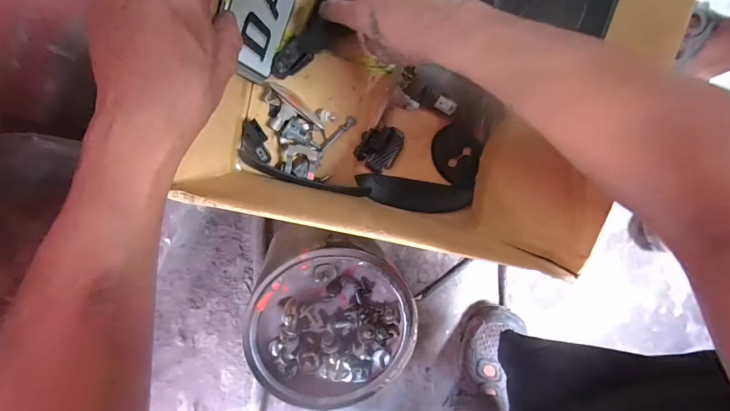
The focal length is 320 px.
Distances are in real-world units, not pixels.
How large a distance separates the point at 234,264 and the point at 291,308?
0.21m

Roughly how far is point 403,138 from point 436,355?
37.6cm

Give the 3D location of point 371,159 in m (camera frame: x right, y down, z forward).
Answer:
(0.009, -0.060, 0.419)

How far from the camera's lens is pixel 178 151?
0.20 m

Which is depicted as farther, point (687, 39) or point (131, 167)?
point (687, 39)

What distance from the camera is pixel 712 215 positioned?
0.16 m

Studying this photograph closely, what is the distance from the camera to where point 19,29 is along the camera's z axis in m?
0.29

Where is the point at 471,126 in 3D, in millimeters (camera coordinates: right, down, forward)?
(139, -103, 421)

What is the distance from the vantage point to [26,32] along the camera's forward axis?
29.6 centimetres

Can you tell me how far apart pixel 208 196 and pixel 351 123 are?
0.635 feet

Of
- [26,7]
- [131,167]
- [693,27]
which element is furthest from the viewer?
[693,27]

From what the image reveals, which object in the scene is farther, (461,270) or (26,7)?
(461,270)

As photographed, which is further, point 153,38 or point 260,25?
point 260,25

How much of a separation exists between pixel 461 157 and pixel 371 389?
0.30 m

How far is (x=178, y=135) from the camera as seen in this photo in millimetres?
196

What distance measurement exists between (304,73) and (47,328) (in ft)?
1.13

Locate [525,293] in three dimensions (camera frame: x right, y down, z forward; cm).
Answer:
(27.7, 15.1, 55.6)

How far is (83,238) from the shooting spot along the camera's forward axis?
0.17m

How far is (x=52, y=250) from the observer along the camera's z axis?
16.6 centimetres

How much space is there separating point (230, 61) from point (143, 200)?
0.376 feet

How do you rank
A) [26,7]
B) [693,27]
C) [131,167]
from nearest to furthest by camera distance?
[131,167] → [26,7] → [693,27]

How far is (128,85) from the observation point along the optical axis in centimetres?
18.4

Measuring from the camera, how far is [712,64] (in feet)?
1.46
